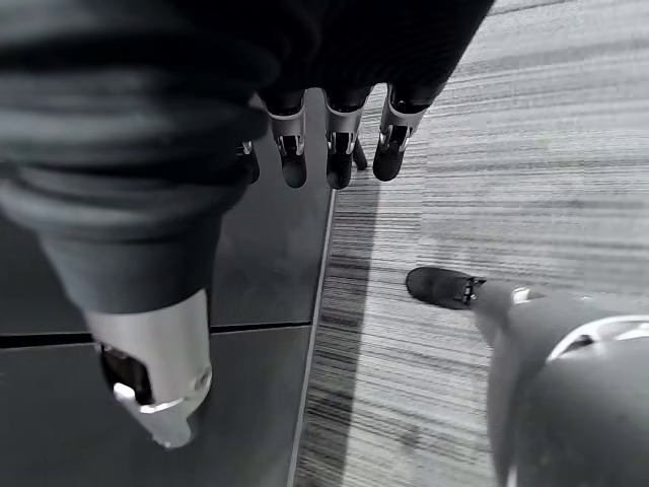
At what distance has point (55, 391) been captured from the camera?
15.7cm

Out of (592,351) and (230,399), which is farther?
(230,399)

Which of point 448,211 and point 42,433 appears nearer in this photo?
point 42,433

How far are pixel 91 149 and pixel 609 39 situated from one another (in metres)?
0.809

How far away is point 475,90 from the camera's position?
0.613 meters

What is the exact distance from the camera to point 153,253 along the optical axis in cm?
6.1

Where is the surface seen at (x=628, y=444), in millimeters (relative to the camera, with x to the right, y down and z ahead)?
(117, 68, 114)

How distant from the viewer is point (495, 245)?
55.6cm

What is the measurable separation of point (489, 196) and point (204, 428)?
0.571m

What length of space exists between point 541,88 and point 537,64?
0.051 metres

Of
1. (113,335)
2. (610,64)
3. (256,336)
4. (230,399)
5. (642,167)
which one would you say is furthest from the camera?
(610,64)

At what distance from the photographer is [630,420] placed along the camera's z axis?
0.388ft

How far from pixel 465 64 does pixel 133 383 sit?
30.39 inches

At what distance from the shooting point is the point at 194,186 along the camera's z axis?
63mm

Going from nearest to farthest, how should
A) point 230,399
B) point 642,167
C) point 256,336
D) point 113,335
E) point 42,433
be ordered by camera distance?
point 113,335 < point 42,433 < point 230,399 < point 256,336 < point 642,167

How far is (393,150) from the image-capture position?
15.8cm

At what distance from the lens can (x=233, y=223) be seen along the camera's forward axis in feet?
0.884

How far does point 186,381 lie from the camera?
8.2 centimetres

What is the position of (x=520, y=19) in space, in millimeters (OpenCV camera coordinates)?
(400, -452, 599)

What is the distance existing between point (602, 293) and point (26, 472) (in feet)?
2.192

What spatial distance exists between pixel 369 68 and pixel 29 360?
186 millimetres

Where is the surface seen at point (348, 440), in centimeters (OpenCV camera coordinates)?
(7.5, 34.6, 60.8)

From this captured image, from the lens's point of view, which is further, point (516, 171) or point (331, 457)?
point (331, 457)
